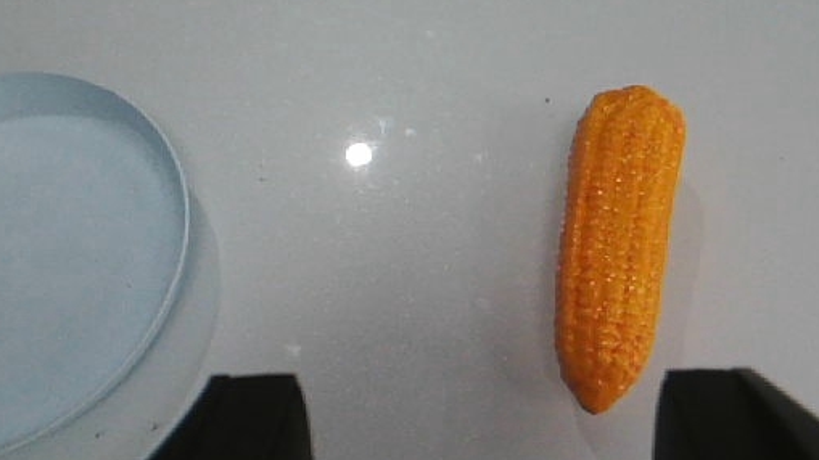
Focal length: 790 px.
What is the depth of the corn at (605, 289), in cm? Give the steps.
Actual size ≈ 13.3 cm
Edges: (588, 408), (636, 87)
Apparent size = √((636 - 588)² + (408 - 87)²) = 325 px
Distance = focal length × actual size / apparent size = 790 × 13.3 / 325 = 32.3 cm
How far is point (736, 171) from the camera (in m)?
0.36
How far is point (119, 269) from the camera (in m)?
0.36
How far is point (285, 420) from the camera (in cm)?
10.1
